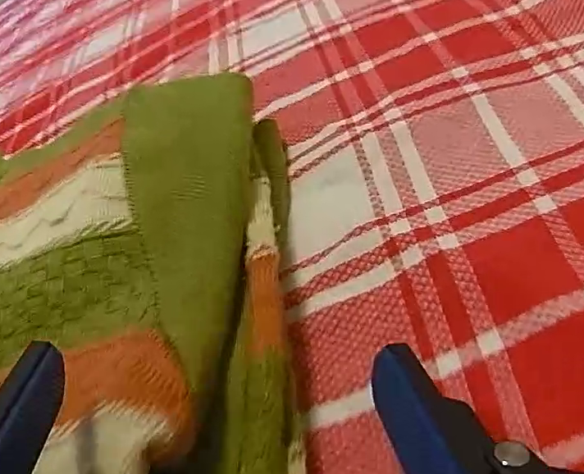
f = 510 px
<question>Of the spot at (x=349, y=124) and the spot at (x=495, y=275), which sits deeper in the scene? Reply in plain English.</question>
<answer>Out of the spot at (x=349, y=124) and the spot at (x=495, y=275), the one further from the camera is the spot at (x=349, y=124).</answer>
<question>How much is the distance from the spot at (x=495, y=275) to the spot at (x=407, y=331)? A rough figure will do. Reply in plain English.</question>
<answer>The actual distance between the spot at (x=495, y=275) and the spot at (x=407, y=331) is close to 34 mm.</answer>
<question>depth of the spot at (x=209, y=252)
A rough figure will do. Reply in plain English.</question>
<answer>The distance between the lens and the spot at (x=209, y=252) is 157 mm.</answer>
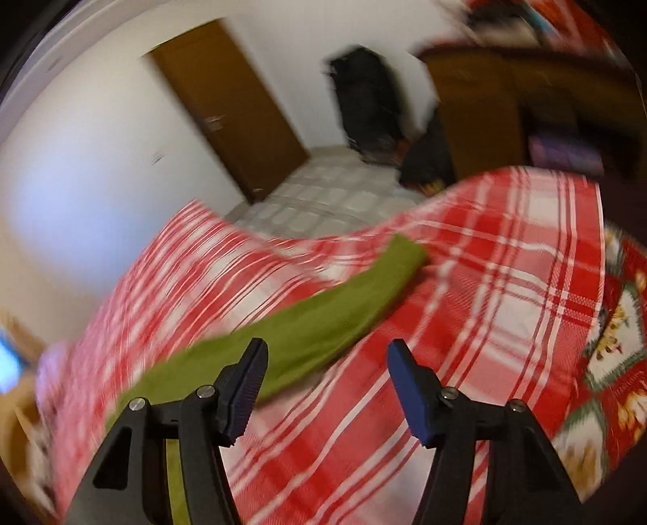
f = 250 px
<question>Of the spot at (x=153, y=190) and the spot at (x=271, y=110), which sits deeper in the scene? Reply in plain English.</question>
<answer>Out of the spot at (x=153, y=190) and the spot at (x=271, y=110), the one further from the camera is the spot at (x=271, y=110).</answer>
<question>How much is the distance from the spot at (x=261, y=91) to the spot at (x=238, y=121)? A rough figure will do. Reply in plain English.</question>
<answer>The actual distance between the spot at (x=261, y=91) and the spot at (x=238, y=121) is close to 434 mm.</answer>
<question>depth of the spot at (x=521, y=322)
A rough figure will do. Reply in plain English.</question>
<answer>The distance between the lens and the spot at (x=521, y=322) is 163 mm.</answer>
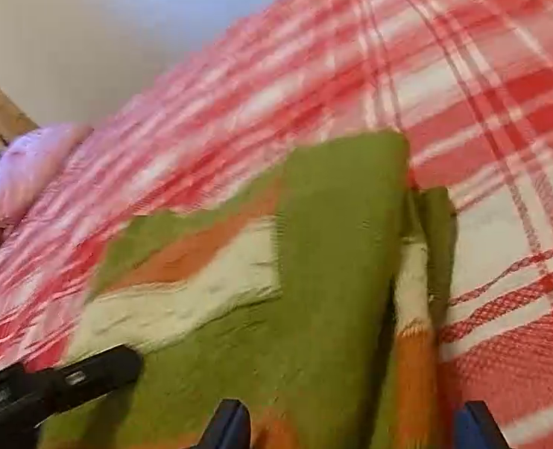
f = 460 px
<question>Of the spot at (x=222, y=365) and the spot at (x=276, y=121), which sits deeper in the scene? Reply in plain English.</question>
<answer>Out of the spot at (x=222, y=365) and the spot at (x=276, y=121), the one further from the camera is the spot at (x=276, y=121).</answer>
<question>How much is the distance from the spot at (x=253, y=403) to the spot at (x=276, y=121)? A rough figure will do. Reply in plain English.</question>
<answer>The actual distance between the spot at (x=253, y=403) and the spot at (x=276, y=121) is close to 319 mm.</answer>
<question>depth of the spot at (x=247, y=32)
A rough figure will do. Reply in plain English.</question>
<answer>The distance between the lens and the spot at (x=247, y=32) is 951 mm.</answer>
